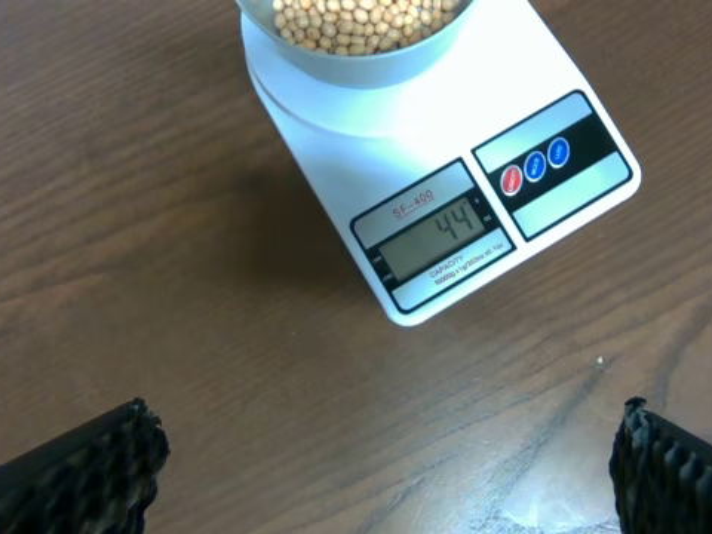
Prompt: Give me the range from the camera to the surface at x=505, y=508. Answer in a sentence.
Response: The image puts the surface at x=505, y=508 at a depth of 23.2 cm.

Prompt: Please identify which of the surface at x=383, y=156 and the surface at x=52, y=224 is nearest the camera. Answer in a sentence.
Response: Comparing how far the surface at x=383, y=156 and the surface at x=52, y=224 are from the camera, the nearer is the surface at x=383, y=156.

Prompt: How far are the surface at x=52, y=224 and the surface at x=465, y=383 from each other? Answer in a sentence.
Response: Measured in 3D, the distance from the surface at x=52, y=224 to the surface at x=465, y=383 is 24.9 cm.

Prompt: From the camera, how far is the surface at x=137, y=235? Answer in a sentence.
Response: The camera depth at the surface at x=137, y=235 is 28.0 cm.

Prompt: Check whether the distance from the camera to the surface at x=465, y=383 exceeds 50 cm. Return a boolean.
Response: false

